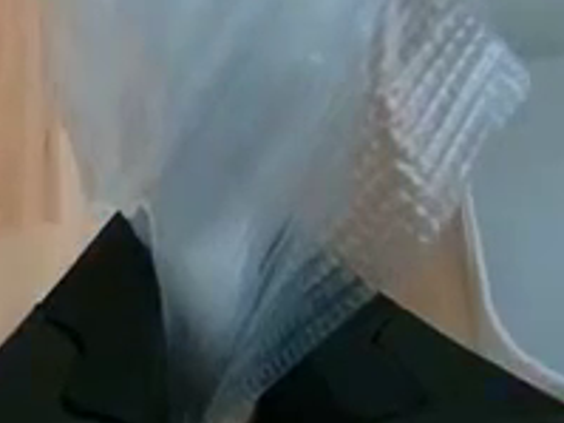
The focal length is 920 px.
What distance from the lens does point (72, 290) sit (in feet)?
0.26

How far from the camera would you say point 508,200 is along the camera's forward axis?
0.35 meters

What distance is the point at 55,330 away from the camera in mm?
72

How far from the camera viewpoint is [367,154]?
8.0 cm

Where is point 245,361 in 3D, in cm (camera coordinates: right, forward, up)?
(-0.3, 7.9, -1.2)

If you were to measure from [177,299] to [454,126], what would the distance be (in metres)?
0.03

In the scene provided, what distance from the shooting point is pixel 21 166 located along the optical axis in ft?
1.20

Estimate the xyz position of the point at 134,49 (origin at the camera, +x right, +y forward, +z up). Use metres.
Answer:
(-0.014, 0.087, 0.016)

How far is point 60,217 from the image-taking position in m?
0.36

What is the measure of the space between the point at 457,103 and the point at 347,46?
0.038 feet

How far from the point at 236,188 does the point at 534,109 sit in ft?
0.96

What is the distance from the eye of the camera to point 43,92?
378mm

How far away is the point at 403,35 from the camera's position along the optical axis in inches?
3.24

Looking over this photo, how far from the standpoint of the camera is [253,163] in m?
0.08

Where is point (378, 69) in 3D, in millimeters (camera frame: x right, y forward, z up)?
(8, 81, 12)
